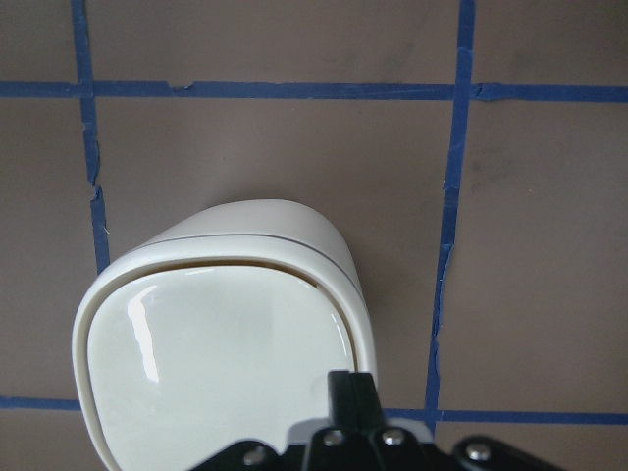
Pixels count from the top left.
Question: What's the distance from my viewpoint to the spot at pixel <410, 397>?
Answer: Depth: 13.7 inches.

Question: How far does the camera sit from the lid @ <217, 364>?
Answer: About 7.5 inches.

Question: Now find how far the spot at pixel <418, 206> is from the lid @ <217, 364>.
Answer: approx 7.1 inches

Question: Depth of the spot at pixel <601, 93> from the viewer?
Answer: It's roughly 11.4 inches from the lens.

